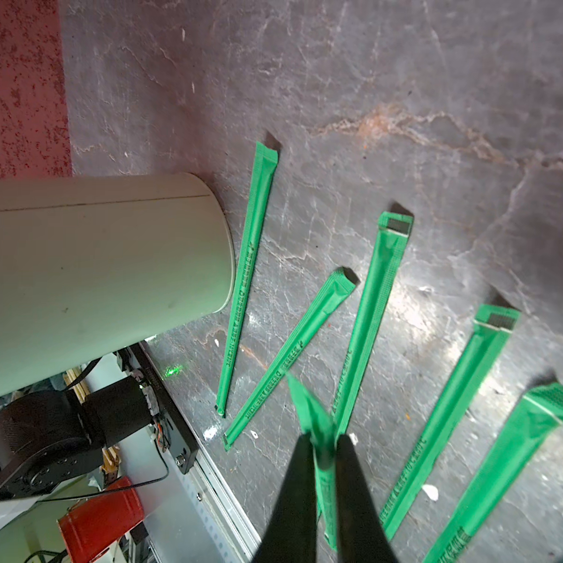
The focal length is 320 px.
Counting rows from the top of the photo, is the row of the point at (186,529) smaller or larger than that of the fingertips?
Larger.
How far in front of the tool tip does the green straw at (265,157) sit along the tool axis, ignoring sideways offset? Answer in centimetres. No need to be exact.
Roughly 12 cm.
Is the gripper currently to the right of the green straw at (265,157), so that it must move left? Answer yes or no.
yes
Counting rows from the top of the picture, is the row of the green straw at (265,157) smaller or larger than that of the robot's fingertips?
Smaller.
